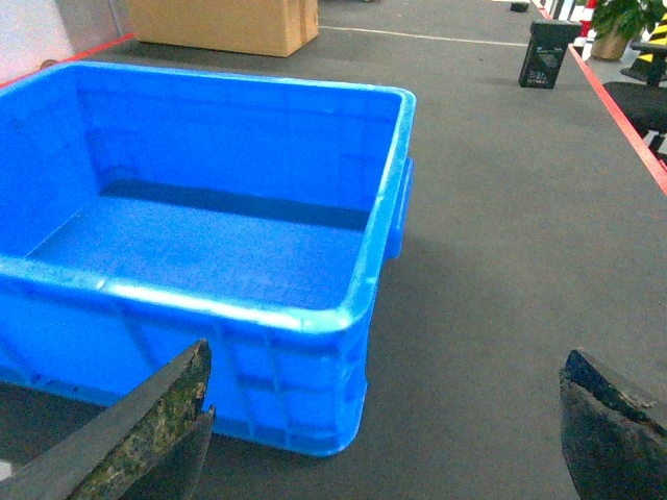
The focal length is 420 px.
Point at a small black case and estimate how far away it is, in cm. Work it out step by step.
Location: (547, 57)
Opposite edges: (527, 49), (564, 58)
Apparent span = √((564 − 527)² + (58 − 49)²) = 38 px
True span ≈ 8.6 cm
Depth = focal length × true span / apparent span = 420 × 8.6 / 38 = 95.1 cm
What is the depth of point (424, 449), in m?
0.33
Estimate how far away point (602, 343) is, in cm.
41.1
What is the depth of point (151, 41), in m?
1.13
